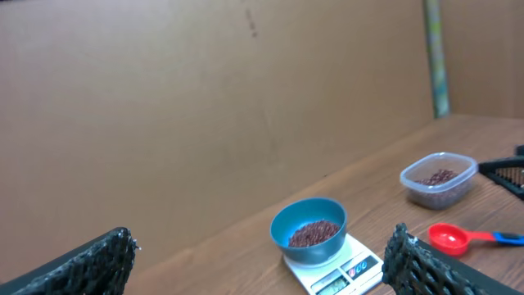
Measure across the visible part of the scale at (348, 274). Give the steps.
Physical span ~ 16.0 cm
Edges: (302, 282), (376, 256)
Apparent span = sqrt((376 - 302)**2 + (282 - 256)**2) = 78 px
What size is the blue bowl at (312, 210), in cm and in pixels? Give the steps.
Physical span ~ 16.4 cm
Edges: (270, 231), (345, 231)
Apparent span = 345 - 270 = 75 px
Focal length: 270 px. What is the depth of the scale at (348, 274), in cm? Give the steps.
Distance = focal length * physical span / apparent span = 270 * 16.0 / 78 = 55.4 cm
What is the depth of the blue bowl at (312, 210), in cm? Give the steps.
Distance = focal length * physical span / apparent span = 270 * 16.4 / 75 = 59.0 cm
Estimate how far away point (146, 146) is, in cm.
73.1
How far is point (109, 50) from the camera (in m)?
0.66
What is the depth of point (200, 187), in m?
0.80
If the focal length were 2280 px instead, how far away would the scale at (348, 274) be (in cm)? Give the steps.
Distance = focal length * physical span / apparent span = 2280 * 16.0 / 78 = 467.7 cm
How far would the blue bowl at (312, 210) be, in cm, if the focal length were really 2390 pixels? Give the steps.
Distance = focal length * physical span / apparent span = 2390 * 16.4 / 75 = 522.6 cm
